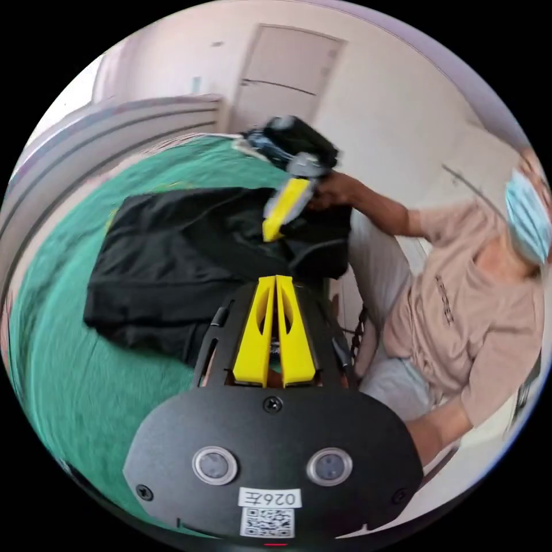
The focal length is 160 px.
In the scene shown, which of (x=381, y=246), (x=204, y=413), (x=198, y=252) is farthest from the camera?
(x=381, y=246)

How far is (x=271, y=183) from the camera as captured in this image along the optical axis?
0.58 m

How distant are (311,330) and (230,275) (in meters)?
0.26

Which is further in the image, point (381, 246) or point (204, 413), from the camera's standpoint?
point (381, 246)

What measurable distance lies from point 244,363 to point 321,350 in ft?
0.12

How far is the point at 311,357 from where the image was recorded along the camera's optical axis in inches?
2.75

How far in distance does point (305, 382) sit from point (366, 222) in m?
0.53

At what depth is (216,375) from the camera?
6.0 centimetres

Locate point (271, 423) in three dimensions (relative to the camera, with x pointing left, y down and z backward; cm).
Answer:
(0.2, 4.6, -4.1)

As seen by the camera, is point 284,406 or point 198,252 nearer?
point 284,406

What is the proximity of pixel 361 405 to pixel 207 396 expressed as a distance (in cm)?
5.6

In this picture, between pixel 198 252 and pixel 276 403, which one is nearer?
pixel 276 403

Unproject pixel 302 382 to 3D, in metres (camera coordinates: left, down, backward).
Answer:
(-0.010, 0.043, -0.061)

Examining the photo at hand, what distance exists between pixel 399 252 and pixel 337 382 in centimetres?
57.5

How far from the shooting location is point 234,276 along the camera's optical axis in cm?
31.5

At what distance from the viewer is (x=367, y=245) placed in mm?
470

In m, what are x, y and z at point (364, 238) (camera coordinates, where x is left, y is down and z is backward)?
(-0.277, -0.137, -0.467)

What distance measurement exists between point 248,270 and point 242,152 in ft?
2.40

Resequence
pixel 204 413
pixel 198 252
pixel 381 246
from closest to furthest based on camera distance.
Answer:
1. pixel 204 413
2. pixel 198 252
3. pixel 381 246

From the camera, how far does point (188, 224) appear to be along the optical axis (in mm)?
340

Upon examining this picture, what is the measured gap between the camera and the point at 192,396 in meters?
0.04

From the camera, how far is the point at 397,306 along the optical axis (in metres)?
0.44

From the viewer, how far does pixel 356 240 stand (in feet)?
1.59
